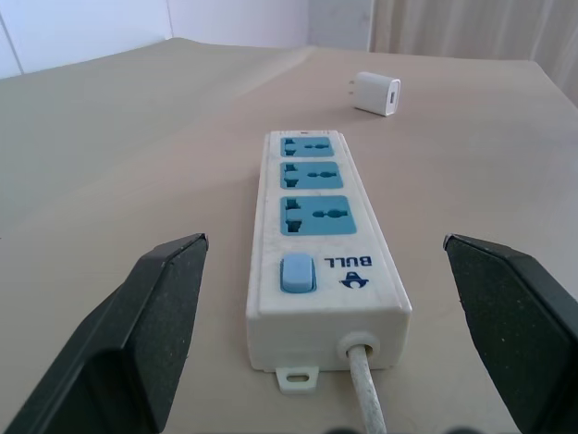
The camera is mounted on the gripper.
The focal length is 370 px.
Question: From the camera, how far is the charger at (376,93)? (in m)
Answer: 0.380 meters

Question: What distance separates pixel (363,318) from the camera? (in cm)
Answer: 12.2 centimeters

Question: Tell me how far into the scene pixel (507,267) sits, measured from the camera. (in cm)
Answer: 7.4 centimeters

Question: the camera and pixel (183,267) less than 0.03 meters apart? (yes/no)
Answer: no

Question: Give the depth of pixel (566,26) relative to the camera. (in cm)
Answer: 97.3 centimeters

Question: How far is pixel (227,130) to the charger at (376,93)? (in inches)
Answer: 6.3 inches

